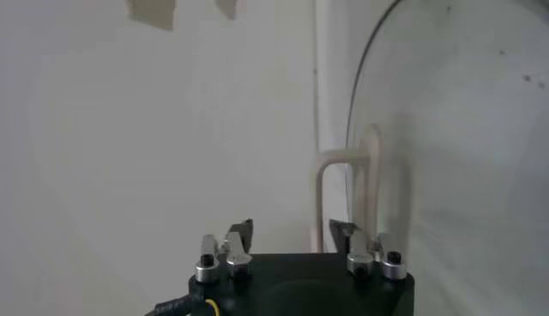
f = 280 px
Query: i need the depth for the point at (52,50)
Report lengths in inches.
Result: 20.9 in.
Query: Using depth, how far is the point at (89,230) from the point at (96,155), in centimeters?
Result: 16.6 cm.
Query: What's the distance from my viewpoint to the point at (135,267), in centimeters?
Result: 61.7 cm.
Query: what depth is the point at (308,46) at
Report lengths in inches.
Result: 20.9 in.
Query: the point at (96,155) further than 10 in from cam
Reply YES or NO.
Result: YES.
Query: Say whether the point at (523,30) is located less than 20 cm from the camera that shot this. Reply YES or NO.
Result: YES.
